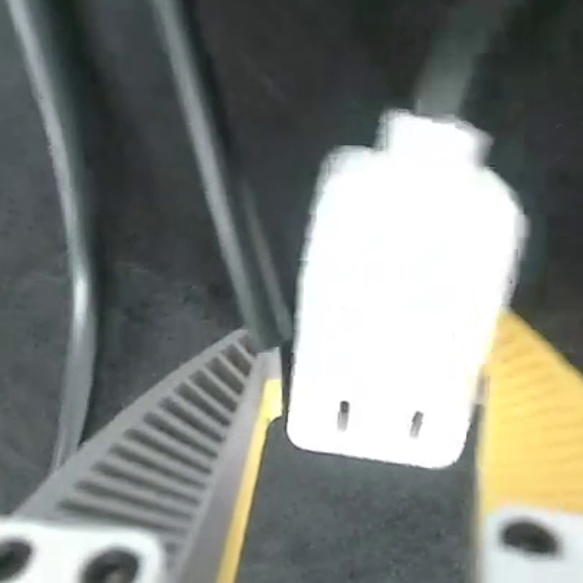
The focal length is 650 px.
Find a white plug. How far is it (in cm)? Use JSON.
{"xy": [403, 282], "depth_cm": 9.1}
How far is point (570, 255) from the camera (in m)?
0.114
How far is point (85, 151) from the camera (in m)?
0.109
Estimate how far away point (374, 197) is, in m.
0.087
